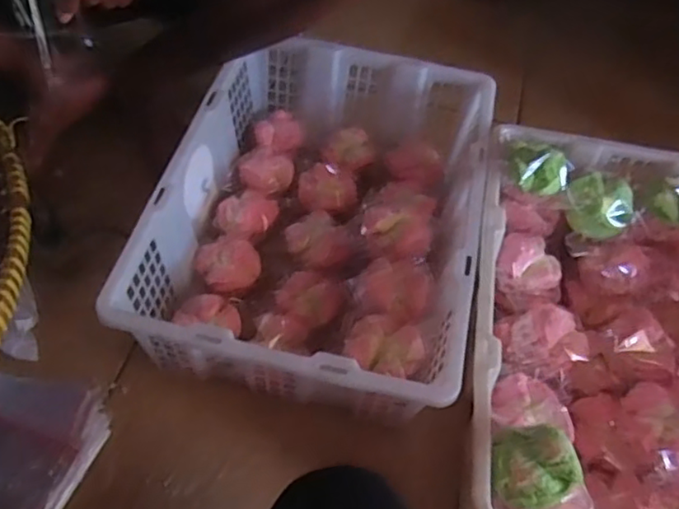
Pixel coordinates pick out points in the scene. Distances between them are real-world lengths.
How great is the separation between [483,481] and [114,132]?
2.147ft

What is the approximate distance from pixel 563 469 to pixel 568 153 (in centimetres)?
40.4

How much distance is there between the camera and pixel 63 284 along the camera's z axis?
0.787 m

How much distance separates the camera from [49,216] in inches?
30.64

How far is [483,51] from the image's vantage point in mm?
1159

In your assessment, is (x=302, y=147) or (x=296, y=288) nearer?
(x=296, y=288)

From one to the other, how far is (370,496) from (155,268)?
0.340 metres

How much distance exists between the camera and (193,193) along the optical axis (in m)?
0.748

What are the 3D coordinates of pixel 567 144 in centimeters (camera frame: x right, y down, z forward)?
(27.7, -13.4, 76.7)

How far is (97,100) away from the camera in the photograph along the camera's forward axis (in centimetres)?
84.4

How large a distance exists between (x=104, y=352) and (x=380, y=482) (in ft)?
1.517

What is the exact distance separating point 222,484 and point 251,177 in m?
0.383

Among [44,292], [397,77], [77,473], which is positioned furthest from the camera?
[397,77]

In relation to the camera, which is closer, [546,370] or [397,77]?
[546,370]

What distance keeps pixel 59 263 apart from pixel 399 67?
511mm

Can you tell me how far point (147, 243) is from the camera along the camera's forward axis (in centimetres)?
65.3

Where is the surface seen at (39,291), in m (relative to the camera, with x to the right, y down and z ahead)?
(-0.369, 0.046, 0.762)

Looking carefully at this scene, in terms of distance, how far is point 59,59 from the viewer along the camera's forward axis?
812 millimetres

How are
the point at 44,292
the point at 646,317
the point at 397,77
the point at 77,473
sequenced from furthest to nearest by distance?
the point at 397,77 → the point at 44,292 → the point at 646,317 → the point at 77,473

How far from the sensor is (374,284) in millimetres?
684

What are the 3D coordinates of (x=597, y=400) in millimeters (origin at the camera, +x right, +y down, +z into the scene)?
(279, 158, 682)

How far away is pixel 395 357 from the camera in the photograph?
0.626 metres
